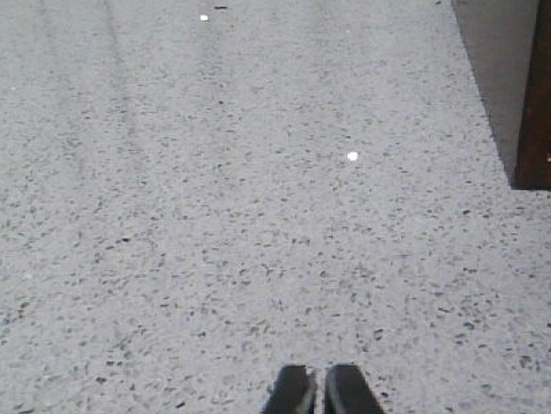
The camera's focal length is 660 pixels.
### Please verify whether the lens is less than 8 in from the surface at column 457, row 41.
No

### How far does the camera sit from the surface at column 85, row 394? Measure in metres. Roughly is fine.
0.18 m

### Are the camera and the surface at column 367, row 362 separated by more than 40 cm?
No

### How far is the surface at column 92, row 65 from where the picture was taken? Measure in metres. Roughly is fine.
0.40 m

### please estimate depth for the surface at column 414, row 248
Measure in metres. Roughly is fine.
0.23 m

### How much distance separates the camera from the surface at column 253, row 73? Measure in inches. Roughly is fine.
15 in

